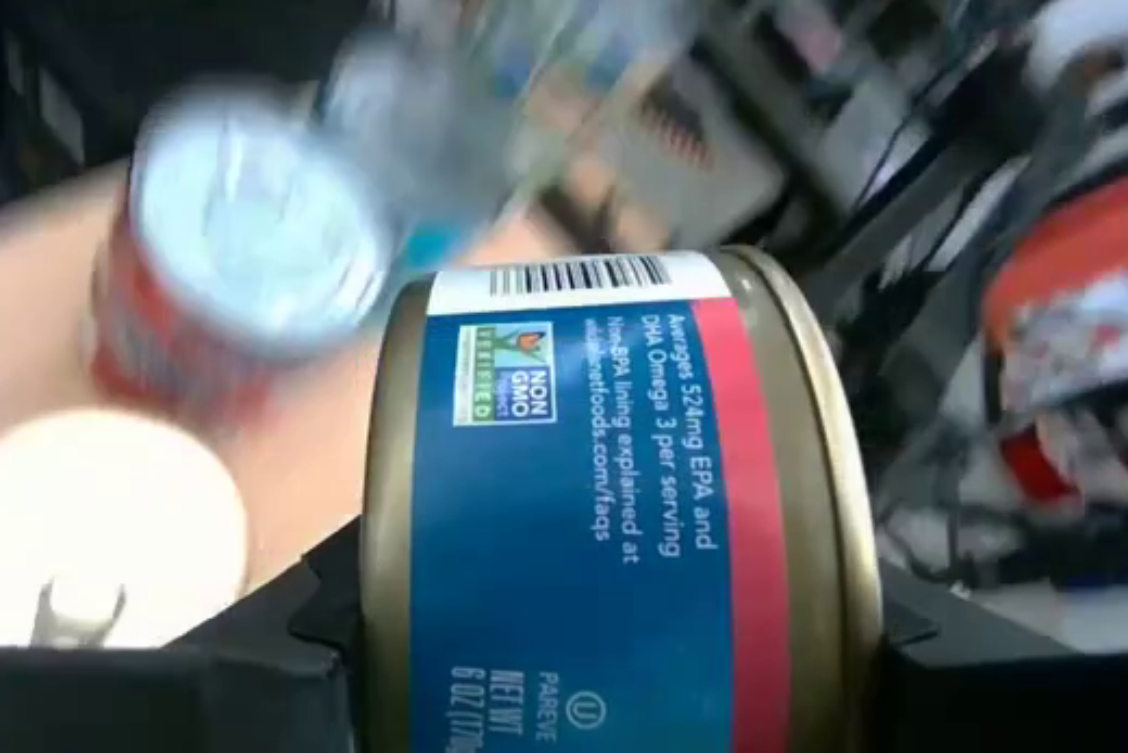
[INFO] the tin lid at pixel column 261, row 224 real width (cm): 8.8
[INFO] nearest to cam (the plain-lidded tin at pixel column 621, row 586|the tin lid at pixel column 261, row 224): plain-lidded tin
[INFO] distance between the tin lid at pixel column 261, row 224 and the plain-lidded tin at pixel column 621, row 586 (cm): 19.8
